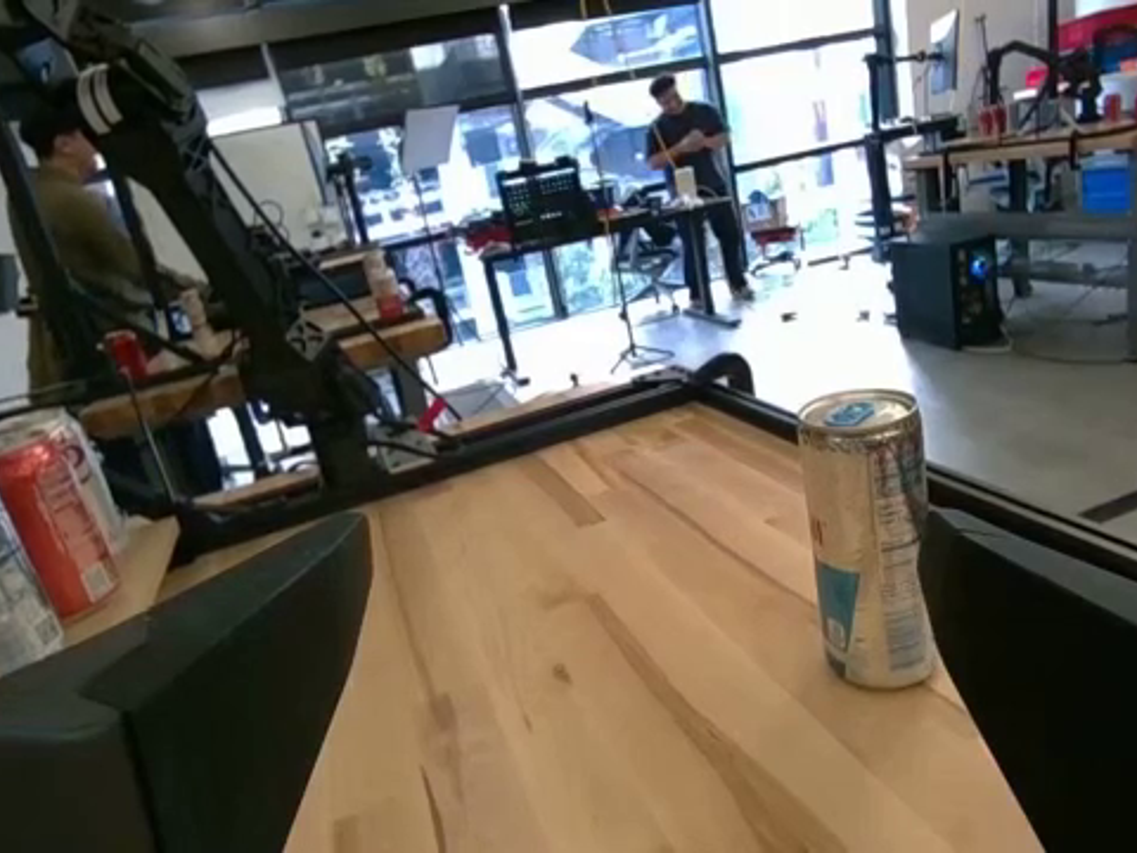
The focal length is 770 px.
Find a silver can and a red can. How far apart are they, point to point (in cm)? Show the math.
Silver can: pixel (861, 425), depth: about 32.5 cm
Red can: pixel (46, 498), depth: about 48.5 cm
Difference across the image: about 46.3 cm
Depth difference = 48.5 - 32.5 = 16.0 cm
Total distance = sqrt(difference across the image^2 + depth difference^2) = sqrt(46.3^2 + 16.0^2) = 49.0 cm
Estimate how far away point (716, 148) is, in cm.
400.4
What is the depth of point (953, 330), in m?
3.271
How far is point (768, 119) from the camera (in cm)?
443.4
